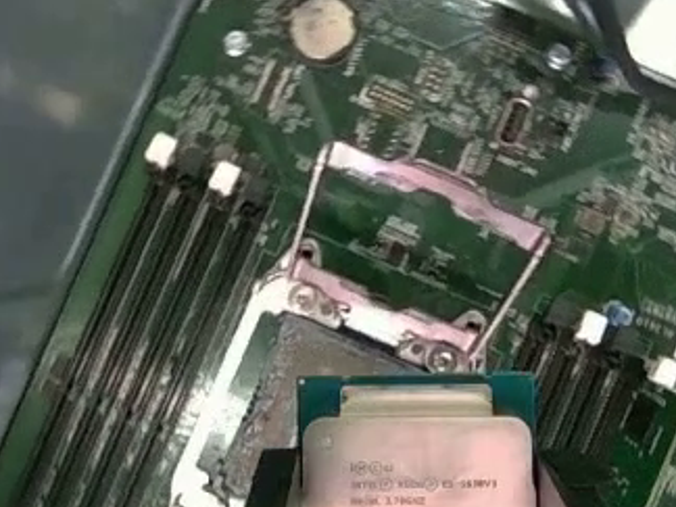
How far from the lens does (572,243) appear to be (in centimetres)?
25.4

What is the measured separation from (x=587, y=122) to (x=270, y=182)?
3.95 inches

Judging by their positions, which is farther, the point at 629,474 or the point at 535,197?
the point at 535,197

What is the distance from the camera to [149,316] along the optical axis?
0.261 metres

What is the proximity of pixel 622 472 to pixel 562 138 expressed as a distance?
99 millimetres

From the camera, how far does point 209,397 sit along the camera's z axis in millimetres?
261

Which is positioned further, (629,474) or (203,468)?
(203,468)

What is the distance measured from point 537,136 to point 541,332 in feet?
0.196

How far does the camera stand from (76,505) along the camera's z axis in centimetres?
26.4

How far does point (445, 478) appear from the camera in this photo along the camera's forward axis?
0.522ft

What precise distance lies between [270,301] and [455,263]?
0.058 metres

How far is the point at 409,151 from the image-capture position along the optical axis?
0.839ft

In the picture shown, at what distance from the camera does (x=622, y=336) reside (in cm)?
23.6

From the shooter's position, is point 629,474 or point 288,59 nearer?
point 629,474

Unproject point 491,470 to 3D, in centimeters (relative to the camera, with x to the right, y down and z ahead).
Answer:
(2.9, 4.0, 15.9)

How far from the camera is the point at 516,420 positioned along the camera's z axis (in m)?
0.160

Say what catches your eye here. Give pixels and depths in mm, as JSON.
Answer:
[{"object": "cpu cover", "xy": [428, 184], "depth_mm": 256}]

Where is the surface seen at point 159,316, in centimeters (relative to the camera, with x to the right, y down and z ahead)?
(-5.5, 1.9, 26.1)
